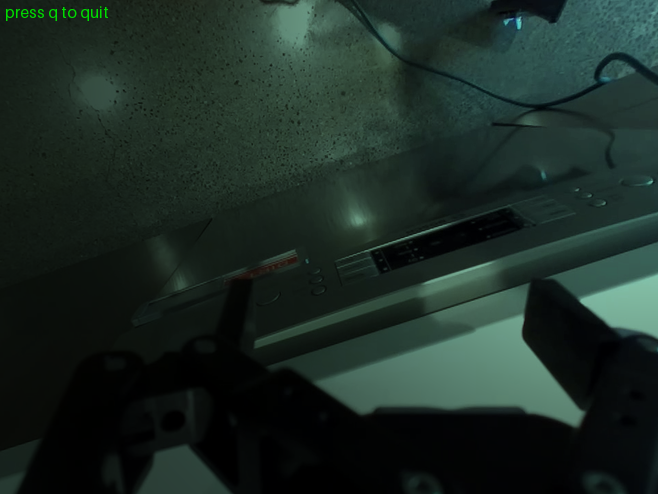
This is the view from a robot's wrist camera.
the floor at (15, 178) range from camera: 1062mm
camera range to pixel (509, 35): 1094mm
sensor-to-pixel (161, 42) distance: 1029mm
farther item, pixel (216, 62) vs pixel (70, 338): pixel (216, 62)
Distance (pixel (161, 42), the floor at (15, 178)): 440mm
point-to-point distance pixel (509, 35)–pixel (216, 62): 620mm
